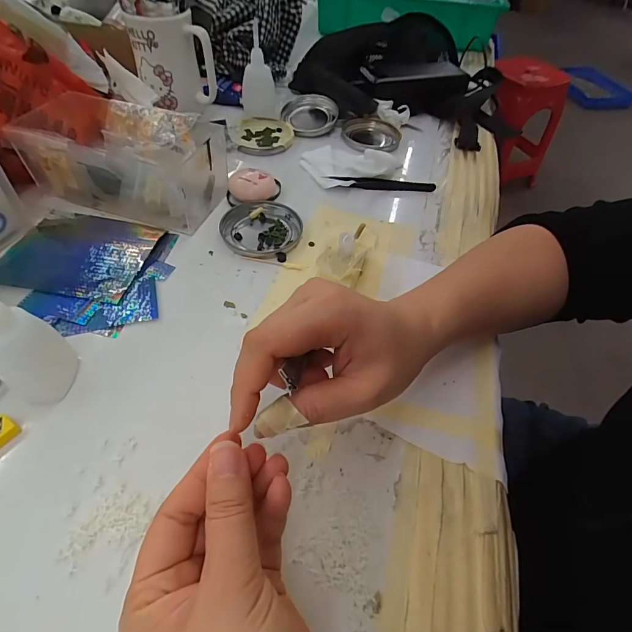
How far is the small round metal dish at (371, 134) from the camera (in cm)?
51.7
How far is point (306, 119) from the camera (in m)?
0.511
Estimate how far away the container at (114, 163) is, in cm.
38.5
